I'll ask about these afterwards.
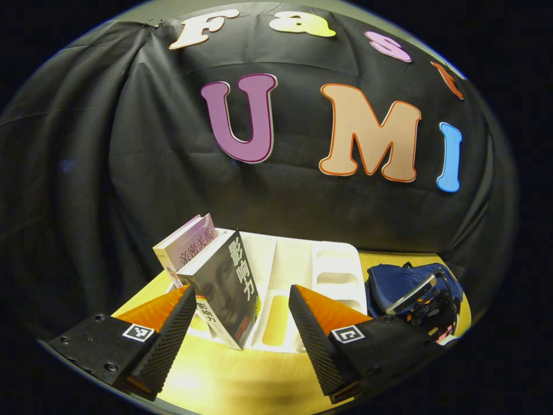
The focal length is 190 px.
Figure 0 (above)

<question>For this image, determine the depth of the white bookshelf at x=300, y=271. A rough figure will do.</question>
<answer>~430 millimeters.</answer>
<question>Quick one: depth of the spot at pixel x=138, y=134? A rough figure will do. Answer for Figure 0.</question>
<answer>~452 millimeters.</answer>
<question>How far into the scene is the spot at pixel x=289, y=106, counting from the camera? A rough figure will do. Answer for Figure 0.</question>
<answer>~435 millimeters.</answer>
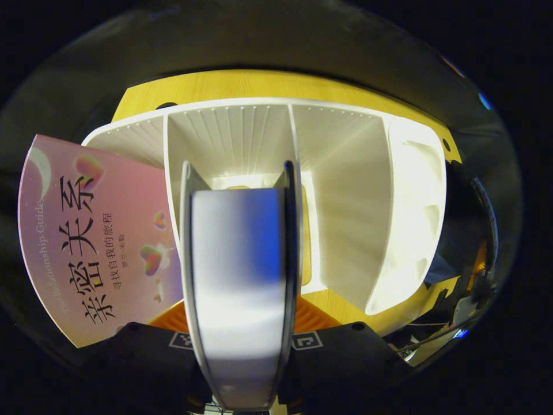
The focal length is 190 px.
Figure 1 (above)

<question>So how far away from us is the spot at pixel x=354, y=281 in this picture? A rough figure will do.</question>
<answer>~198 millimeters.</answer>
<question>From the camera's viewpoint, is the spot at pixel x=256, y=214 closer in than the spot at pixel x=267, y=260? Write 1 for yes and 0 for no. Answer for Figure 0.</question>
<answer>0</answer>
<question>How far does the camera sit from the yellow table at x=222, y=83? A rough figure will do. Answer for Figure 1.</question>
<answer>~309 millimeters.</answer>
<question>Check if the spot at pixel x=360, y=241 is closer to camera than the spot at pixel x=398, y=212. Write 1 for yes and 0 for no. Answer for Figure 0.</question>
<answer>0</answer>
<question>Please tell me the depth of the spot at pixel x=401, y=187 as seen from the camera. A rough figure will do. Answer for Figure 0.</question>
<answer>~500 millimeters.</answer>
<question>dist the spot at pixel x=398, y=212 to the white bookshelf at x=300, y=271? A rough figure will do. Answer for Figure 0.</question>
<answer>~421 millimeters.</answer>
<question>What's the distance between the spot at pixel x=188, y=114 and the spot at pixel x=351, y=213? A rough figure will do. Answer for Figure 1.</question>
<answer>~202 millimeters.</answer>
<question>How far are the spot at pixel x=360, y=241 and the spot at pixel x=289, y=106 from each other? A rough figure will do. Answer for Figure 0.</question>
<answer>~567 millimeters.</answer>
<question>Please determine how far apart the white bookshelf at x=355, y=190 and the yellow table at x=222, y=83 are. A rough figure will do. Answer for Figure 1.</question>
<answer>~367 millimeters.</answer>
